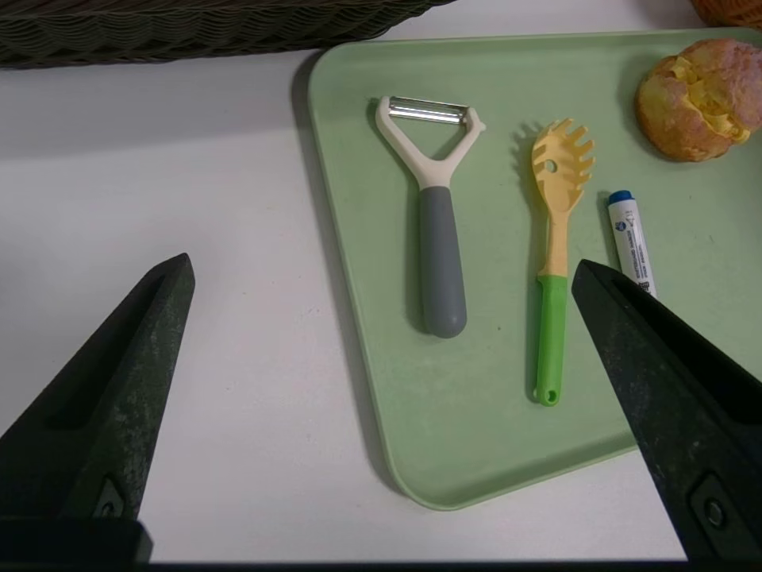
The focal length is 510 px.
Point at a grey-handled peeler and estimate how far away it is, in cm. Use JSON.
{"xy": [438, 230], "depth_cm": 28.6}
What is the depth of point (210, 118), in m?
0.29
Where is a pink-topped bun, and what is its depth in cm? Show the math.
Position in the image: (707, 99)
Opposite edges: (684, 49), (732, 146)
Span in pixels = √((732 − 684)² + (146 − 49)²) = 108 px
Real span ≈ 7.1 cm
Depth = focal length × real span / span in pixels = 510 × 7.1 / 108 = 33.5 cm
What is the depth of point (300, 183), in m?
0.29
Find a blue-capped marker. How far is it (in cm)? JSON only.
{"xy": [629, 239], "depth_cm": 32.1}
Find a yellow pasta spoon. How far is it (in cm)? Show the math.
Position in the image: (554, 254)
Opposite edges: (561, 121), (561, 373)
Span in pixels = 373 − 121 = 252 px
Real span ≈ 16.1 cm
Depth = focal length × real span / span in pixels = 510 × 16.1 / 252 = 32.6 cm
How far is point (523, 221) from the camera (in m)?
0.32
